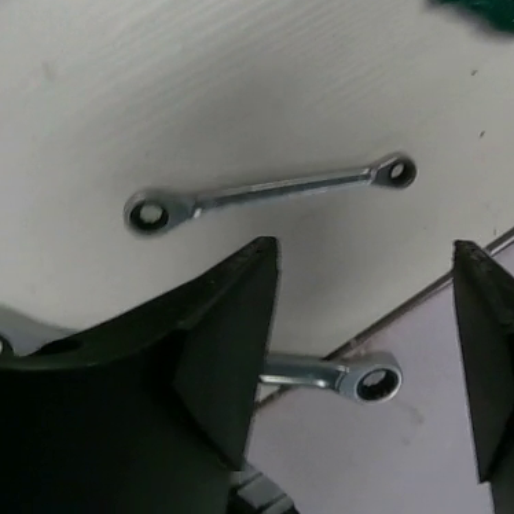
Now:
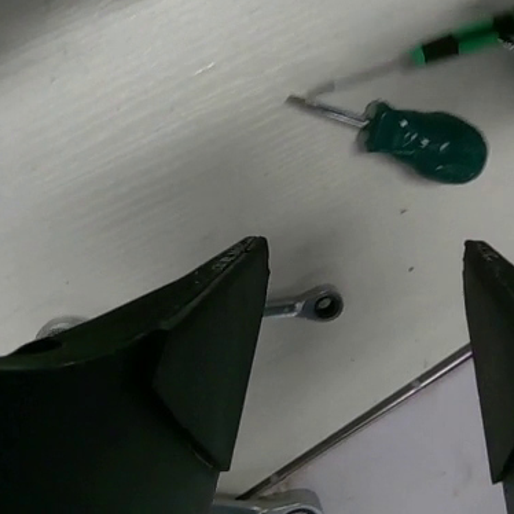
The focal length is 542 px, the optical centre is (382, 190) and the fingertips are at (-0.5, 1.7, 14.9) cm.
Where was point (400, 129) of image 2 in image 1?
out of view
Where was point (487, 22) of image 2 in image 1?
out of view
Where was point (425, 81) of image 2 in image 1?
out of view
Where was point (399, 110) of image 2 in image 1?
out of view
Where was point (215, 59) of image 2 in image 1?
out of view
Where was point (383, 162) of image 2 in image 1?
[456, 16]
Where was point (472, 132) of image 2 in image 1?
out of view
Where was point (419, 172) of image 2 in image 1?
[495, 25]
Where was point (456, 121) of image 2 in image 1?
out of view
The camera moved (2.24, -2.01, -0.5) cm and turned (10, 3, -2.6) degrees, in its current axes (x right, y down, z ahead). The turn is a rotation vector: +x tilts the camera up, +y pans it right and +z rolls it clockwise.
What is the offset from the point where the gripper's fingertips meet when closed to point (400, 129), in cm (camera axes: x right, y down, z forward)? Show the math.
In image 1: out of view, so can't triangulate
Depth by eye ≈ 24.7 cm
Right of the camera = (x − centre x) × depth ÷ focal length = (400 − 382) × 24.7 ÷ 542 = 0.8 cm
Down from the camera = (y − centre y) × depth ÷ focal length = (129 − 190) × 24.7 ÷ 542 = -2.8 cm
Offset = (right, down, depth) − fingertips = (0.8, -2.8, 24.7) − (-0.5, 1.7, 14.9) = (1.3, -4.5, 9.8) cm
Between the fingers? no
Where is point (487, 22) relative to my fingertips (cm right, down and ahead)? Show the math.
In image 1: out of view, so can't triangulate
Depth by eye ≈ 25.2 cm
Right of the camera = (x − centre x) × depth ÷ focal length = (487 − 382) × 25.2 ÷ 542 = 4.9 cm
Down from the camera = (y − centre y) × depth ÷ focal length = (22 − 190) × 25.2 ÷ 542 = -7.8 cm
Offset = (right, down, depth) − fingertips = (4.9, -7.8, 25.2) − (-0.5, 1.7, 14.9) = (5.4, -9.5, 10.3) cm
Between the fingers? no
